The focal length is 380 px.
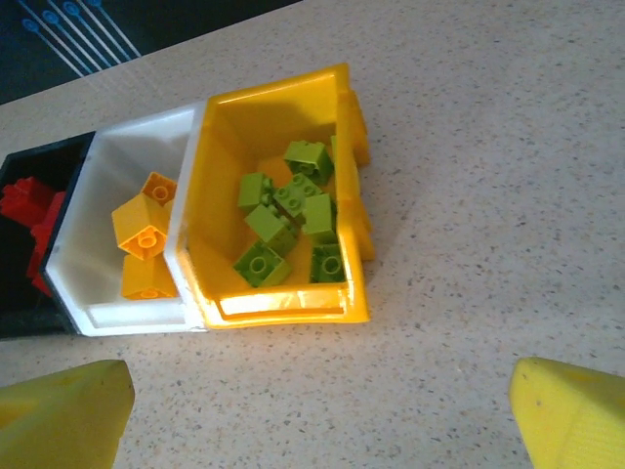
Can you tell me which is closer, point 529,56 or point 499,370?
point 499,370

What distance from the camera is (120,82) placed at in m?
0.535

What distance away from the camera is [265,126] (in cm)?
32.7

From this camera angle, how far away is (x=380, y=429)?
0.782 ft

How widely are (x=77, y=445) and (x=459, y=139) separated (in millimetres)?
312

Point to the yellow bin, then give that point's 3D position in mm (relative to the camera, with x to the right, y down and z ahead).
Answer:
(284, 311), at (-20, 49, 258)

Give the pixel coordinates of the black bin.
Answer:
[20,304]

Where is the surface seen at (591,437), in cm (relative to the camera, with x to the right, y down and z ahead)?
(5.0, 3.6, 6.8)

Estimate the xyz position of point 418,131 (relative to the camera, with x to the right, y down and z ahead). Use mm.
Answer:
(90, -92, 327)

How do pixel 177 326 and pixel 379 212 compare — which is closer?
pixel 177 326

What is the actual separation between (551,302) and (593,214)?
0.068 meters

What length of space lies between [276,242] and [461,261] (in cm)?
13.5

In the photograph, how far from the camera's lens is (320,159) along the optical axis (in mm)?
307

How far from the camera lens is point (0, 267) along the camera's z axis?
1.190 feet

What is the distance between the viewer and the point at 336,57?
40.5cm

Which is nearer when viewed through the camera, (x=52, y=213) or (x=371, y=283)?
(x=371, y=283)

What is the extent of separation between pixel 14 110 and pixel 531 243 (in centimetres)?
75.5

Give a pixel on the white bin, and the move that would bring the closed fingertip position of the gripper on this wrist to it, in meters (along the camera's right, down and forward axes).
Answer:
[86,209], offset (-0.193, -0.059, 0.227)

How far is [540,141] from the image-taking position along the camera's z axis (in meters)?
0.286

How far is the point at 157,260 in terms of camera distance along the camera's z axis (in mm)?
323
